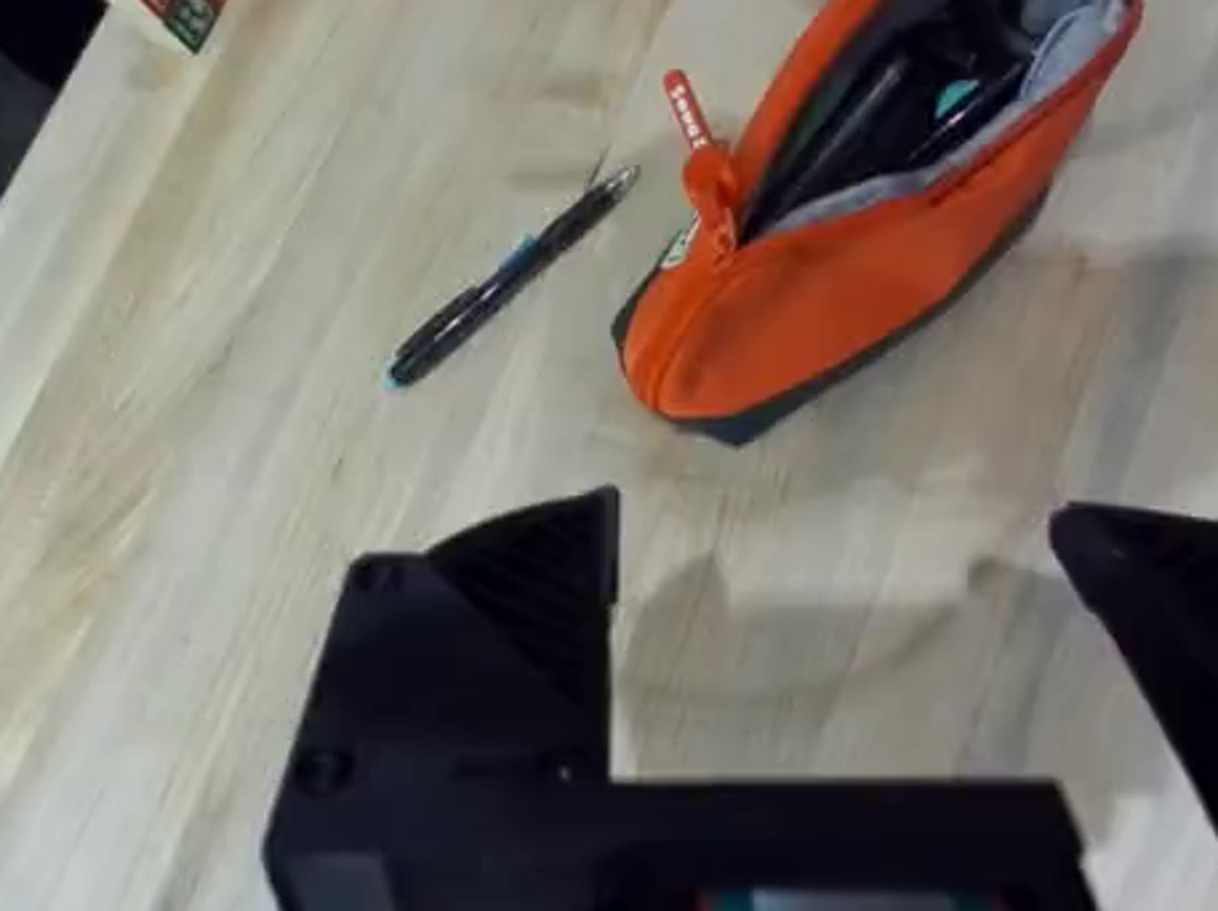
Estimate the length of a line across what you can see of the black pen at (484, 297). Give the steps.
Actual size ≈ 14.4 cm
Opposite edges: (390, 380), (630, 169)
Size in pixels = √((630 - 390)² + (380 - 169)²) = 320 px
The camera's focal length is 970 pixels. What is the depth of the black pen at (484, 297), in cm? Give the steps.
Depth = focal length × actual size / size in pixels = 970 × 14.4 / 320 = 43.6 cm
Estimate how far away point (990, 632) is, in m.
0.361
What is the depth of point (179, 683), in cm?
42.7
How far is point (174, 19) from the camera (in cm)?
50.0
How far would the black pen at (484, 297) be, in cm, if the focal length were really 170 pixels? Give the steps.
Depth = focal length × actual size / size in pixels = 170 × 14.4 / 320 = 7.7 cm
